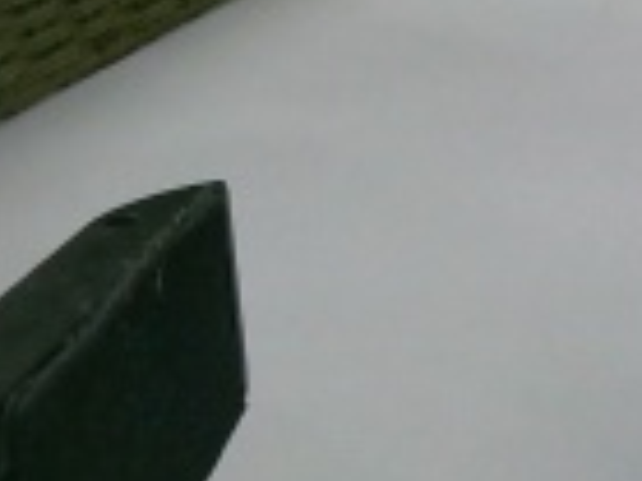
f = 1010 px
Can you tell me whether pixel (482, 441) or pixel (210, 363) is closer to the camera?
Pixel (210, 363)
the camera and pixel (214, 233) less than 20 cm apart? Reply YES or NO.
YES
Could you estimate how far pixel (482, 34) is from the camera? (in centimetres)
Around 43.8 cm
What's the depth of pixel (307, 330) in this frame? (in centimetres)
Around 32.8 cm
